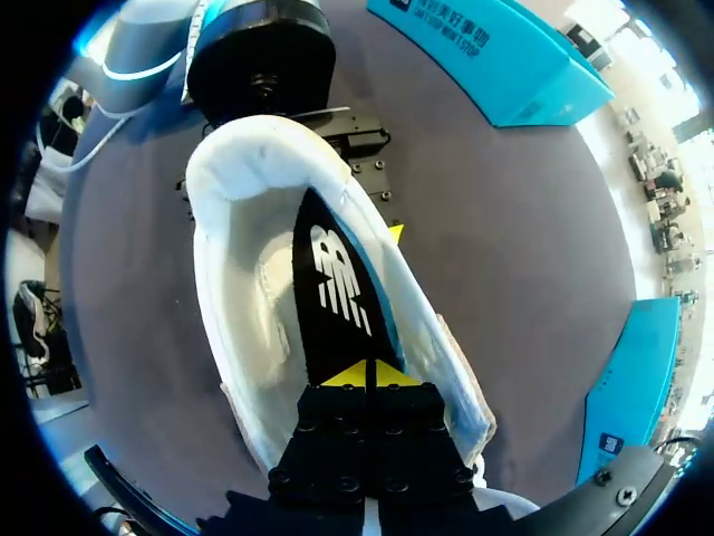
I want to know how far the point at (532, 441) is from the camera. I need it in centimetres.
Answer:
18.4
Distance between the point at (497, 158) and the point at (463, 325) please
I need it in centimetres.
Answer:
18.1
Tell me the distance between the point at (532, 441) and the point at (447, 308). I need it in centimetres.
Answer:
22.9
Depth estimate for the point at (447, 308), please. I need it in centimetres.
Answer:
17.8
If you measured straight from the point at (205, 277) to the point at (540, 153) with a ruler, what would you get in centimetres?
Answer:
36.8
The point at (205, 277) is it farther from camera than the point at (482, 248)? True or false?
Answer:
False.
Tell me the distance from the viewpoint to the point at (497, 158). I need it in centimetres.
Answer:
20.7
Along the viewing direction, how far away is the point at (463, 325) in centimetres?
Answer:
17.9
